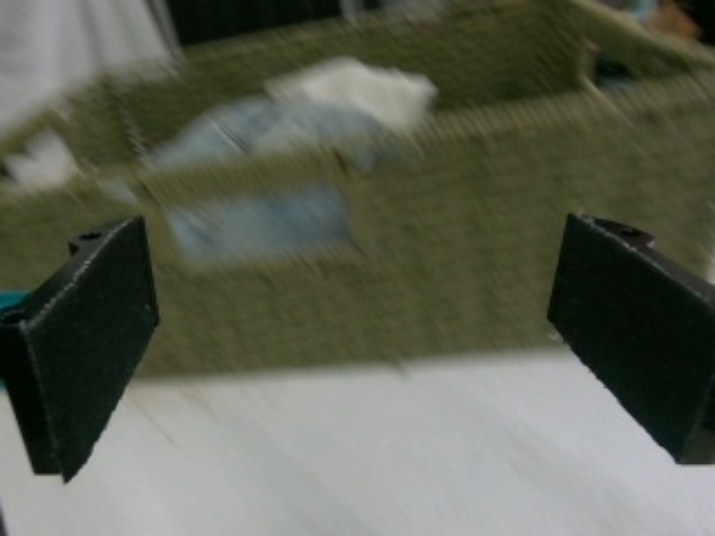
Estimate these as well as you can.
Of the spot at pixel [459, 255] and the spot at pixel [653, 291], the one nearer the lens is the spot at pixel [653, 291].
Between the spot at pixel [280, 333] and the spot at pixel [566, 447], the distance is 0.132 metres.
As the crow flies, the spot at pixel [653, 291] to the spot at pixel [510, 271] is 0.145 metres.
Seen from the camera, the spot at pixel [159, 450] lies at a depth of 0.214 metres.
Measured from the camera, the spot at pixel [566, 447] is 0.197 metres away.
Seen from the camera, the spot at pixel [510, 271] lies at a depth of 0.226 metres.
